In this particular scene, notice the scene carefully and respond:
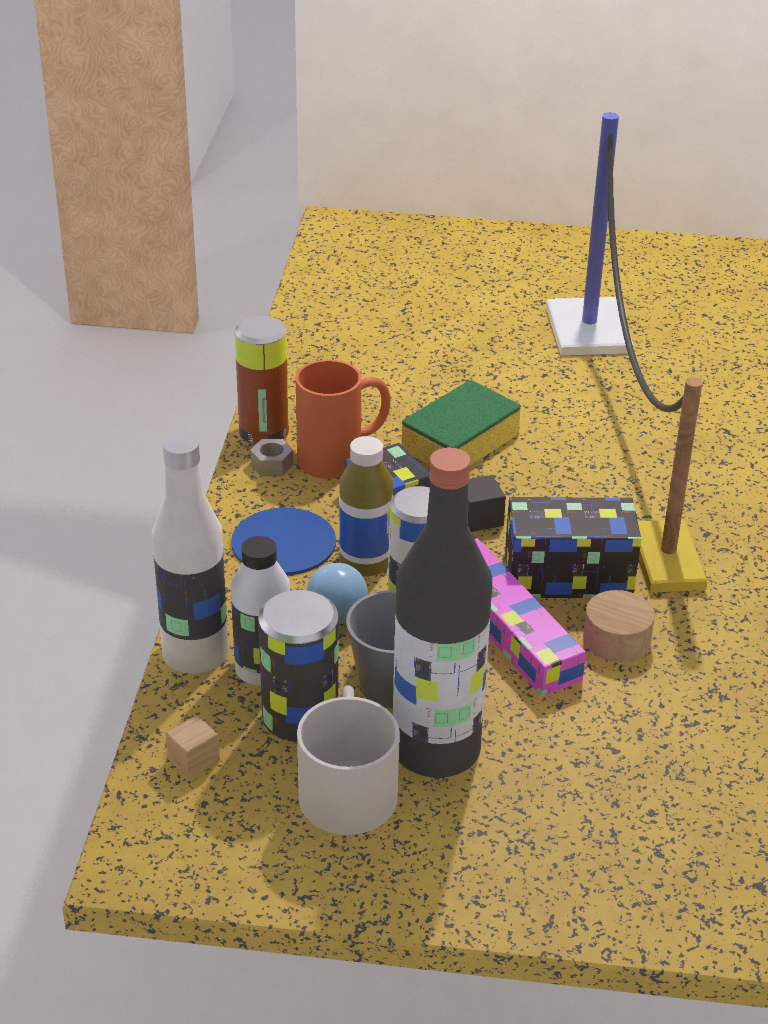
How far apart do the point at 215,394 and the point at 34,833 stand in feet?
3.770

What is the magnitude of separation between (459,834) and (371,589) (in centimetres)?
31.4

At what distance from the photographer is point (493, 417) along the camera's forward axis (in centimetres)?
177.2

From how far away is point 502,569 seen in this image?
157.8cm

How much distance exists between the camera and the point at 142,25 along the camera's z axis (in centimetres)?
309.9

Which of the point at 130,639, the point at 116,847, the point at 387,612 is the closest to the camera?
the point at 116,847

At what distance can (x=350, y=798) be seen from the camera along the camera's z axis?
133.8 centimetres

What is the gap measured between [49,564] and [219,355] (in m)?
0.715

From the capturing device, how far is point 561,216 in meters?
2.191

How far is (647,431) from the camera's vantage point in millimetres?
1825

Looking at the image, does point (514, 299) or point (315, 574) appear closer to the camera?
point (315, 574)

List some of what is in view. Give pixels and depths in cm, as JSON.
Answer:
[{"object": "bottle", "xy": [365, 508], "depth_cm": 157.3}, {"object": "sponge", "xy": [462, 423], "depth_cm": 176.2}]

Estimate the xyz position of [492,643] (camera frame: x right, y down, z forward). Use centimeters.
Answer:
(9.9, 12.1, 155.0)

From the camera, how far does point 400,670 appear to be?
4.486ft

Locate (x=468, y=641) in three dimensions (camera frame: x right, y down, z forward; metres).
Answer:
(0.066, 0.102, 1.329)

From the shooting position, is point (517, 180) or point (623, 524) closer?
point (623, 524)

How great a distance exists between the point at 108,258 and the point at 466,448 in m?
1.836

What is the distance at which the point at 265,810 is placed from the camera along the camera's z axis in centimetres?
138.3
